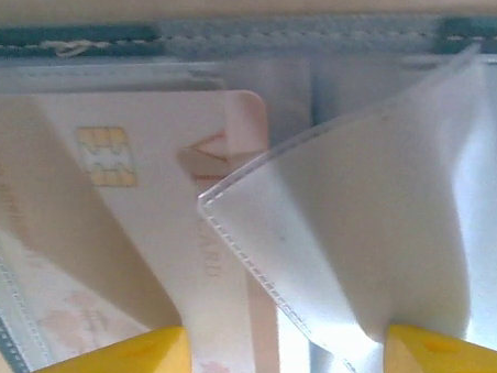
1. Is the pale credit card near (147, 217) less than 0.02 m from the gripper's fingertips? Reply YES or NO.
NO.
